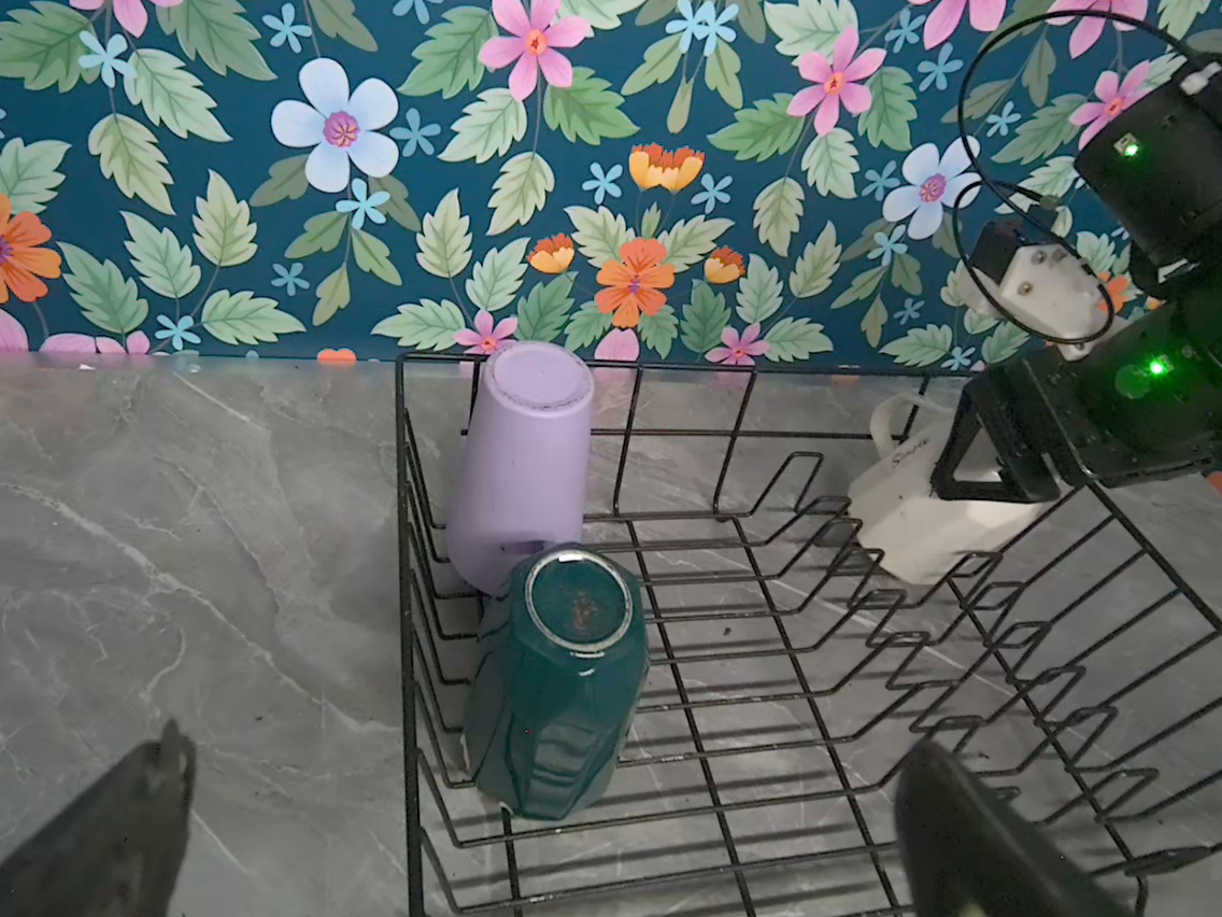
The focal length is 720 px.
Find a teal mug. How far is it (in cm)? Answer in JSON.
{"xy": [566, 631], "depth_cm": 29.6}
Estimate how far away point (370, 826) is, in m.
0.36
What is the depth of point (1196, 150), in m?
0.30
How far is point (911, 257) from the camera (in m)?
0.67
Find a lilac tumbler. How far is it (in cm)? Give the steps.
Pixel: (515, 515)
Opposite edges: (464, 456), (585, 483)
Apparent size = √((585 − 464)² + (483 − 456)²) = 124 px
Real size ≈ 6.9 cm
Distance from the camera = focal length × real size / apparent size = 720 × 6.9 / 124 = 40.1 cm
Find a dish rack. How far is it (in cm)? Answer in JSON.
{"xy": [789, 878], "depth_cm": 37.0}
